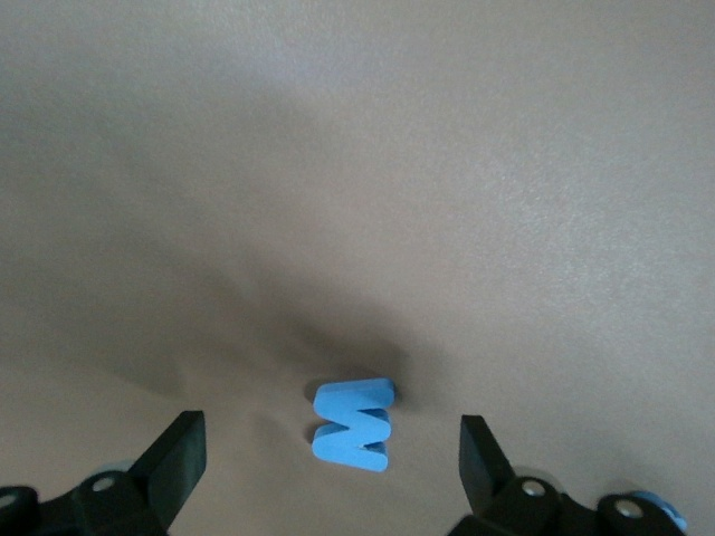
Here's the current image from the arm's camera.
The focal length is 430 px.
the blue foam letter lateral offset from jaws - Right 0.6 cm
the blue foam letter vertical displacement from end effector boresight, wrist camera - Down 0.6 cm
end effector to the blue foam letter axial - 0.9 cm
